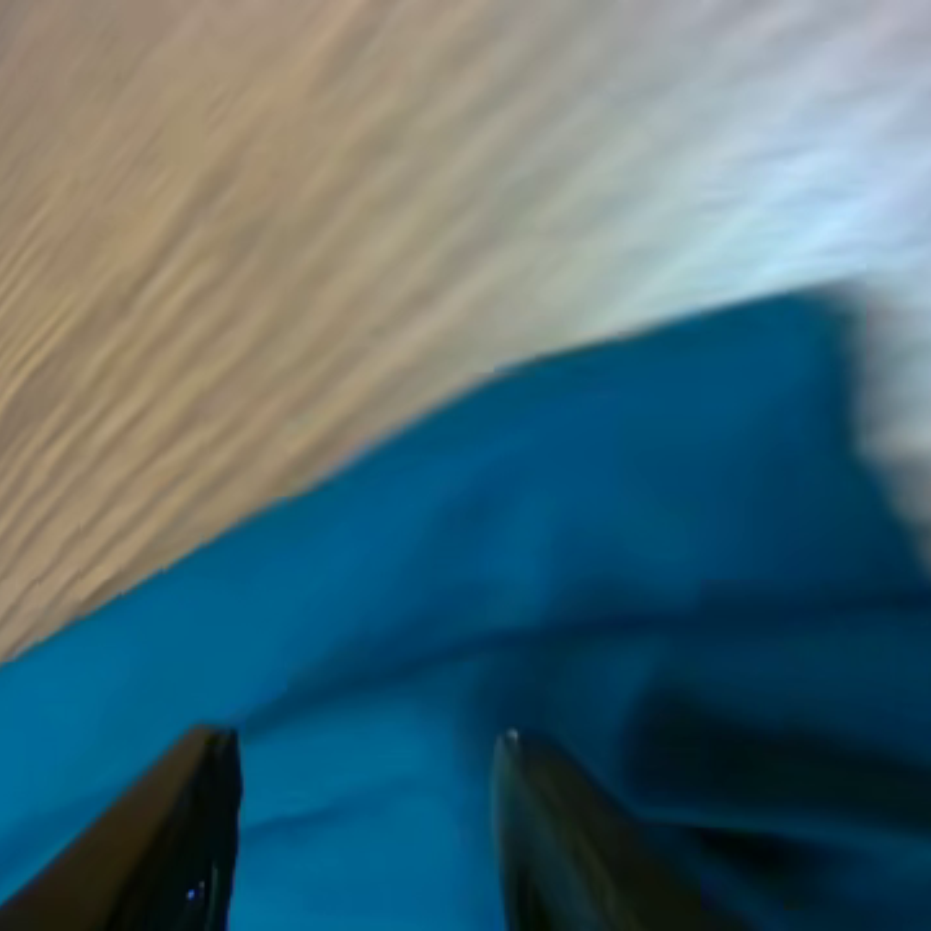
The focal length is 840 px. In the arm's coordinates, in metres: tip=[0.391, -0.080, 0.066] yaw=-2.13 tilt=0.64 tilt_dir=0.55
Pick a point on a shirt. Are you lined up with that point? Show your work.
Shirt: at (580, 541)
Going straight down, the gripper lands at: (586, 598)
Offset right in the image ≈ -0.001 m
Offset up in the image ≈ 0.010 m
Image right, in the arm's axes = (cos(yaw), sin(yaw)) = (cos(-2.13), sin(-2.13)) = (-0.531, -0.848)
Image up, in the arm's axes = (-sin(yaw), cos(yaw)) = (0.848, -0.531)
Move = offset right × image right + offset up × image up = -0.001 × (-0.531, -0.848) + 0.010 × (0.848, -0.531) = (0.009, -0.004) m
Target = tip + move = (0.391, -0.080) + (0.009, -0.004) = (0.400, -0.084) m
Length of the move = √(0.009² + (-0.004)²) = 0.010 m
Lined up (within 0.02 m)? 0.010 < 0.02, so yes
